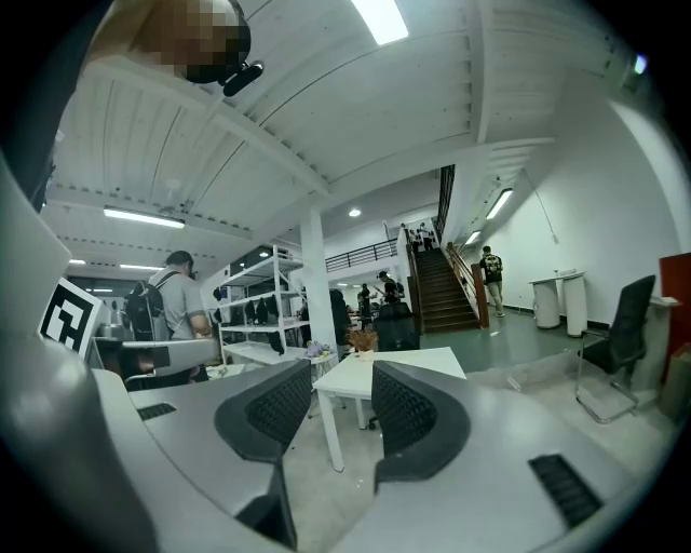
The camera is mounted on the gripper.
If I'm looking through this camera, how far away is the surface at (198, 254)? 319 cm.
Depth of the surface at (438, 332) from the viewer? 302 cm.
Straight-line distance, the surface at (198, 254) to the surface at (471, 365)? 554 cm.
Does the camera see the surface at (471, 365) from a shorter distance than the surface at (322, 241)? (Y/N) Y.
